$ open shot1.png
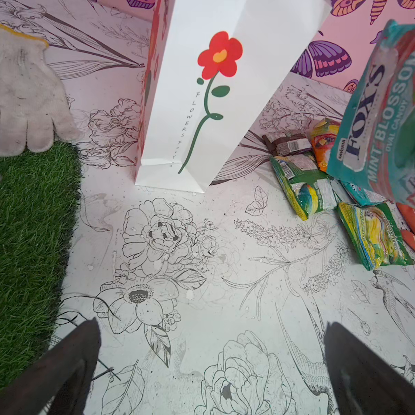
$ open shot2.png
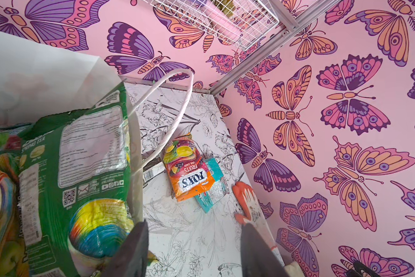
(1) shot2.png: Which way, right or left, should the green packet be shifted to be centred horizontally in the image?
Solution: right
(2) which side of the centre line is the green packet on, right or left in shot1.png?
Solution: right
